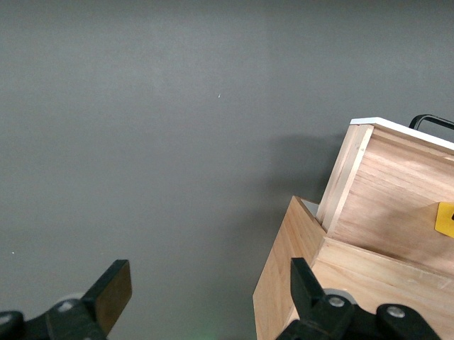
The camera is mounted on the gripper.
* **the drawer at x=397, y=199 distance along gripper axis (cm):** 28.2
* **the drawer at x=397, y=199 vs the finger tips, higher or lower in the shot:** higher
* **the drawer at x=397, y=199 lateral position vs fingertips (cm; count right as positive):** +28.4
